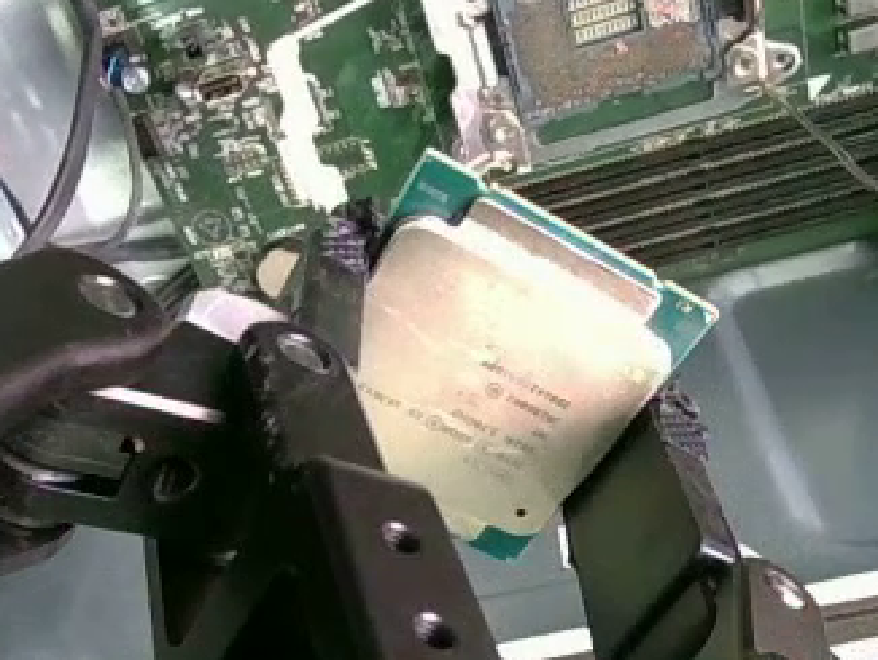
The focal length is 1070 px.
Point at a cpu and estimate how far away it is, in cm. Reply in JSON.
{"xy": [507, 367], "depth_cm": 15.0}
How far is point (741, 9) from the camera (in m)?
0.29
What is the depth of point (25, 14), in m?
0.31
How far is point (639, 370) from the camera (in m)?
0.15
